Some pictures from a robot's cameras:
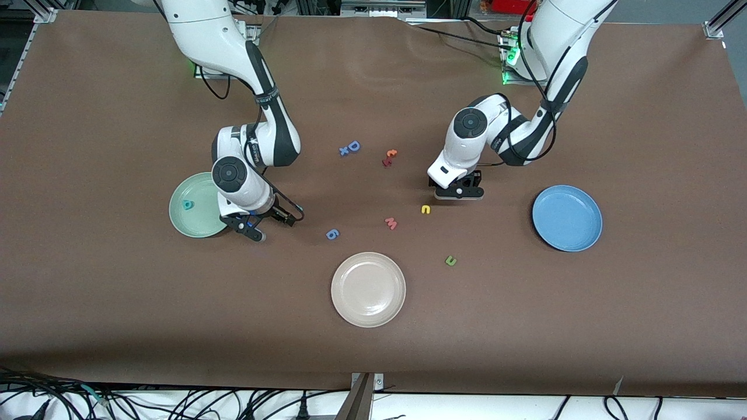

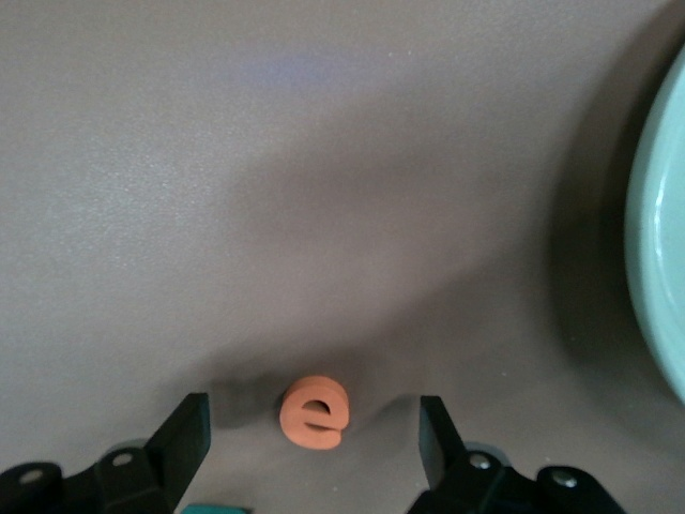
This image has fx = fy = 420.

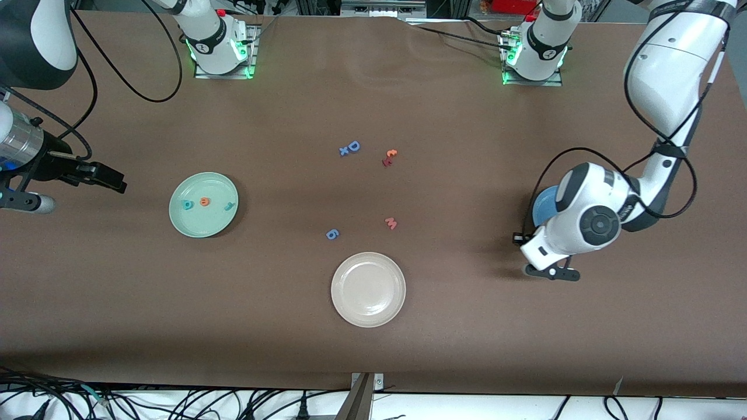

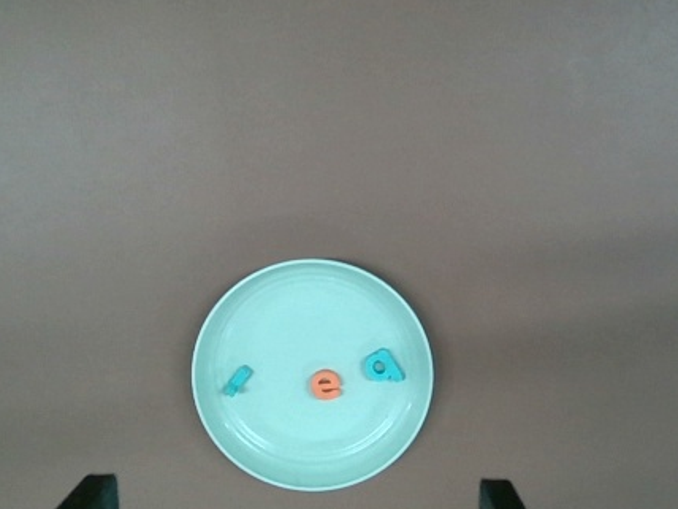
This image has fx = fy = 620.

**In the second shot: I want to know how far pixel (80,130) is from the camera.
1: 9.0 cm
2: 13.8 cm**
2

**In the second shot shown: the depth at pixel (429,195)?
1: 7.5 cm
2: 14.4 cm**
2

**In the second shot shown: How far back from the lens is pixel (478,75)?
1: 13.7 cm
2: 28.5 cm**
1

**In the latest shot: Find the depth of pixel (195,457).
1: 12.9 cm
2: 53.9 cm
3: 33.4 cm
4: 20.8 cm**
2

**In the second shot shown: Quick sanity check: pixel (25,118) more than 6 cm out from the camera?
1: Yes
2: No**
1

